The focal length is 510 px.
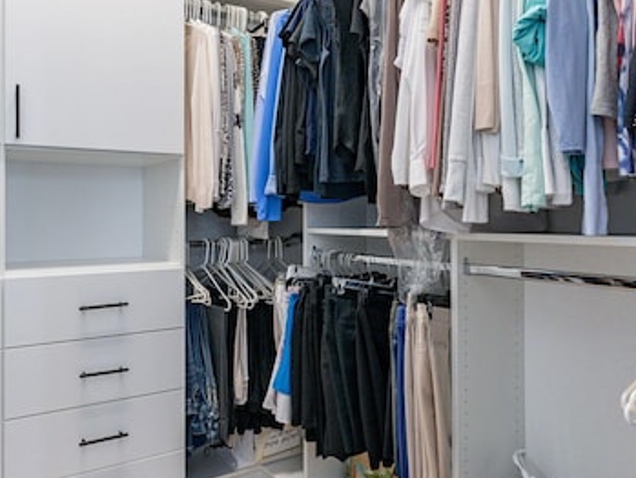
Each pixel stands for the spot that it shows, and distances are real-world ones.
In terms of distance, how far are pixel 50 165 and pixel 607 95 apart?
1.82 m

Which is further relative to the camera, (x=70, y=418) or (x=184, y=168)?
(x=184, y=168)

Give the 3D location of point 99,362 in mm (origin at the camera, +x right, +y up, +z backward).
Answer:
(-734, -413, -1617)

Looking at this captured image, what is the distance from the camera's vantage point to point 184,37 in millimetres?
1875

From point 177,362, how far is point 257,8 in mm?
1597

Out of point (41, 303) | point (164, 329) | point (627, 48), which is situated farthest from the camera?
point (164, 329)

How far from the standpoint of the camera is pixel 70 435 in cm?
156

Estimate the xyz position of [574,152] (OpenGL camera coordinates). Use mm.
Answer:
(472, 169, -1073)

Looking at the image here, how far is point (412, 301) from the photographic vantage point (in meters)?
1.53

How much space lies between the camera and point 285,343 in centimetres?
179

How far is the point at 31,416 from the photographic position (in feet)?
4.85

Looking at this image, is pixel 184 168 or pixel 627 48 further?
pixel 184 168

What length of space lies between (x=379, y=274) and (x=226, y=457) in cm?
112

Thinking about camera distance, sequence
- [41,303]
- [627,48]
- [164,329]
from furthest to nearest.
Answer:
[164,329]
[41,303]
[627,48]

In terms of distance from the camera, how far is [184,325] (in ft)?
6.10

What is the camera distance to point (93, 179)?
6.57 feet

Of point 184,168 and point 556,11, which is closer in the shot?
point 556,11

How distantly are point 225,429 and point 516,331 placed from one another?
110 cm

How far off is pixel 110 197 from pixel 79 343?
713 mm

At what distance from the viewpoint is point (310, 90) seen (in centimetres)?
163

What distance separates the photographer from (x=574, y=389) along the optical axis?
1624 mm

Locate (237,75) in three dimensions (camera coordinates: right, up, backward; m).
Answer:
(-0.33, 0.65, -1.96)

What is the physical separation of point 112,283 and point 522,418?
135cm
